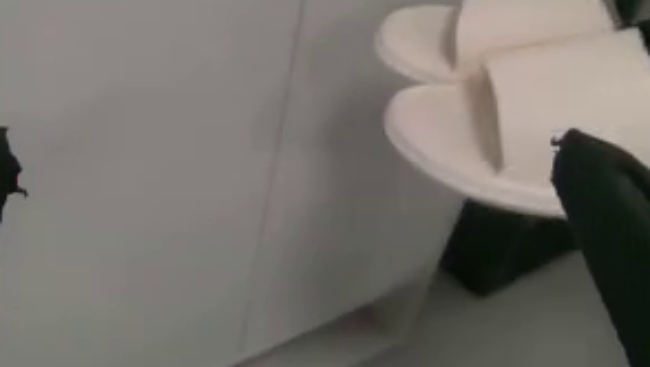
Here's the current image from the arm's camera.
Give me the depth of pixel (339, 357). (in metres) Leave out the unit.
0.881
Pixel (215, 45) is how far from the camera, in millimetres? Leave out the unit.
405
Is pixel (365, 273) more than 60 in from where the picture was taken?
no
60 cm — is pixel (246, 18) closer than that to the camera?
yes
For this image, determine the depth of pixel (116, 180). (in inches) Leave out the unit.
16.3
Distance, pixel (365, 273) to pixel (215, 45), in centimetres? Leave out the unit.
38.7
